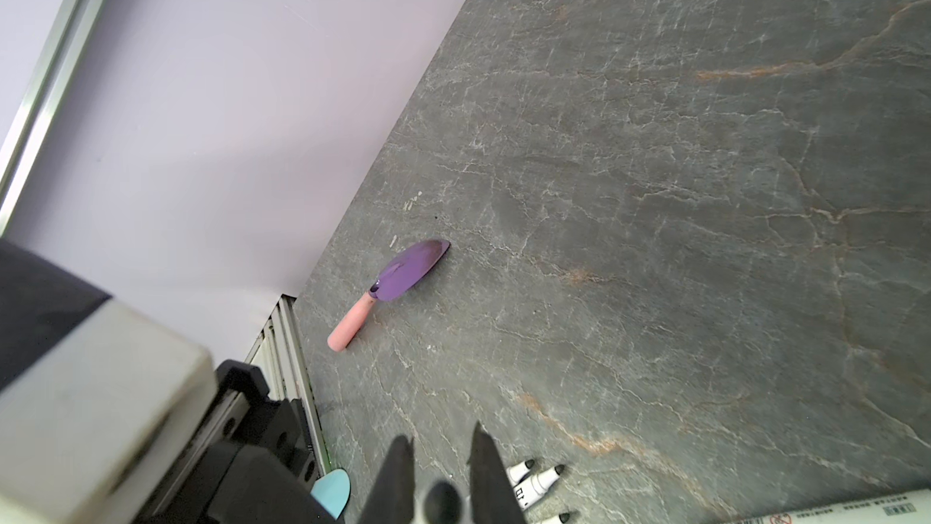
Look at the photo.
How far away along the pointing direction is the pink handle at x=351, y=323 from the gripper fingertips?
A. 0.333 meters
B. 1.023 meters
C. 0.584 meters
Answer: A
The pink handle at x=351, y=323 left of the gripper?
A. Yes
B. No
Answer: A
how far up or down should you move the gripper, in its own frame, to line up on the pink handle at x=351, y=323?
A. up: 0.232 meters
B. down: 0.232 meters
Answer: B
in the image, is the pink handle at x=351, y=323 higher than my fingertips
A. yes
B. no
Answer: A
